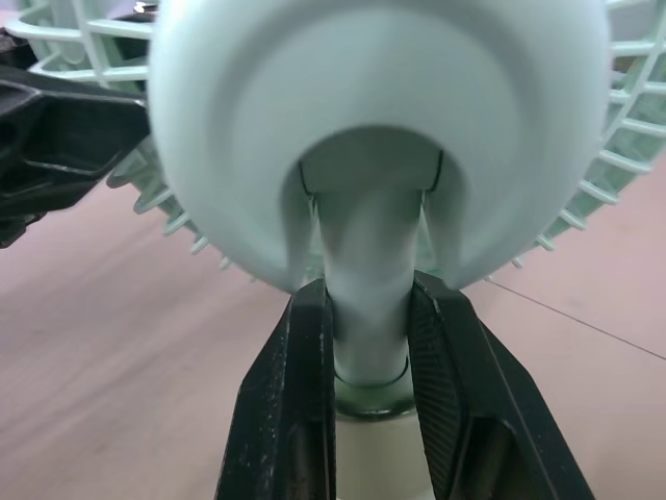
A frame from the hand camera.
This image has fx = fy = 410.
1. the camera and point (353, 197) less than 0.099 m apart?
yes
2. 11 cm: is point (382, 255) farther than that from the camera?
no
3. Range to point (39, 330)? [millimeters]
278 mm
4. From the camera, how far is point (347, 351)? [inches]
3.5 in
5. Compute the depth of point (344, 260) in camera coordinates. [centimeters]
7.5 cm
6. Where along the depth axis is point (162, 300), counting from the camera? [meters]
0.284 m
